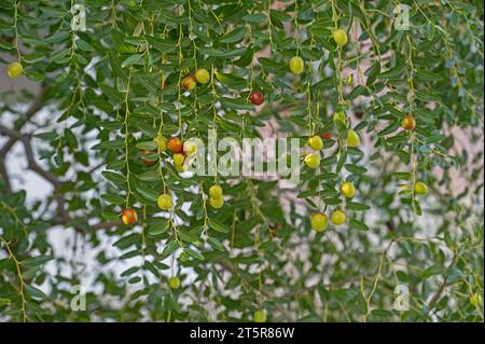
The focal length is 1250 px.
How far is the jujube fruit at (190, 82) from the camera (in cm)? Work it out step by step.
Edge pixels: (181, 82), (196, 82)
True size ≈ 2.3 cm
Apparent size = 196 - 181 = 15 px
Distance from the camera = focal length · true size / apparent size = 1250 · 2.3 / 15 = 191.7 cm
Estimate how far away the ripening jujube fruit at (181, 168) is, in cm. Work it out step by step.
Edge pixels: (174, 168), (186, 169)
True size ≈ 1.8 cm
Apparent size = √((186 - 174)² + (169 - 168)²) = 12 px
Distance from the camera = focal length · true size / apparent size = 1250 · 1.8 / 12 = 187.5 cm
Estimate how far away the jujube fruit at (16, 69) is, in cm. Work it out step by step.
Edge pixels: (6, 70), (23, 70)
True size ≈ 2.6 cm
Apparent size = 23 - 6 = 17 px
Distance from the camera = focal length · true size / apparent size = 1250 · 2.6 / 17 = 191.2 cm
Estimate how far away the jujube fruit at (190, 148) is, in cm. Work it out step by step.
Edge pixels: (188, 140), (188, 155)
True size ≈ 2.2 cm
Apparent size = 155 - 140 = 15 px
Distance from the camera = focal length · true size / apparent size = 1250 · 2.2 / 15 = 183.3 cm
